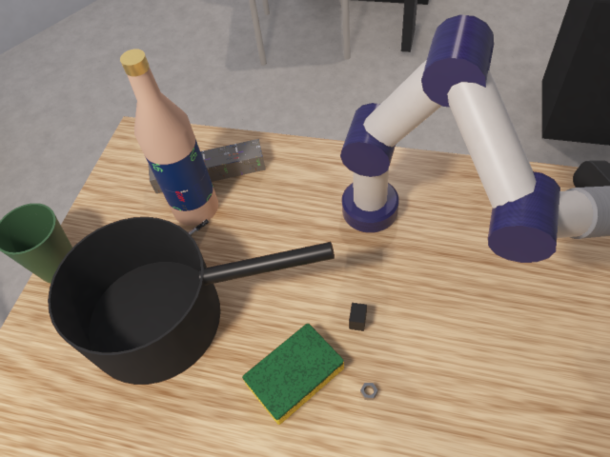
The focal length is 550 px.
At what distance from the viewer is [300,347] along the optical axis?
0.72 m

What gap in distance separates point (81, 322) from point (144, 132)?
28.1 centimetres

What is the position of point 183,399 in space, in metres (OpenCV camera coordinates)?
(-0.160, 0.225, 0.719)

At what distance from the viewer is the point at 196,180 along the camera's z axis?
80.5cm

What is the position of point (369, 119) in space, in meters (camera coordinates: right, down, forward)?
(0.082, -0.139, 0.694)

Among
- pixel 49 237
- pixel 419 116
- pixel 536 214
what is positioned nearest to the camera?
pixel 536 214

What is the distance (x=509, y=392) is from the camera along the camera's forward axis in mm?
687

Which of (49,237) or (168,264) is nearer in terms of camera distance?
(49,237)

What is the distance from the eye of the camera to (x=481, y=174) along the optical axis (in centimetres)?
57.8

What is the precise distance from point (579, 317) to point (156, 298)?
1.941ft

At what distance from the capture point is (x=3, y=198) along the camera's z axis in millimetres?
2159

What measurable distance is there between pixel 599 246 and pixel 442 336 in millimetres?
276

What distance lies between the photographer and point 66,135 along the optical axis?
2.33 meters

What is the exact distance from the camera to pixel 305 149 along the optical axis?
95.0 cm

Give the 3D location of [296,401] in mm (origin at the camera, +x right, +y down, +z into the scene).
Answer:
(-10, 214, 676)

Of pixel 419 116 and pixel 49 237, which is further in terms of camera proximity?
pixel 49 237

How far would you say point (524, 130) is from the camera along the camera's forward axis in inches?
83.47

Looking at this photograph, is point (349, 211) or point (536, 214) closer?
point (536, 214)

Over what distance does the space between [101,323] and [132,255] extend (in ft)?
0.35

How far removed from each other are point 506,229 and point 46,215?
0.64 metres

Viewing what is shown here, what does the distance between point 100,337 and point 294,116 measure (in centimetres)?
164.2

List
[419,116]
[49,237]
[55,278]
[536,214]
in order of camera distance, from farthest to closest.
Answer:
[49,237]
[55,278]
[419,116]
[536,214]

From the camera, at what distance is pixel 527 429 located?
0.66 metres
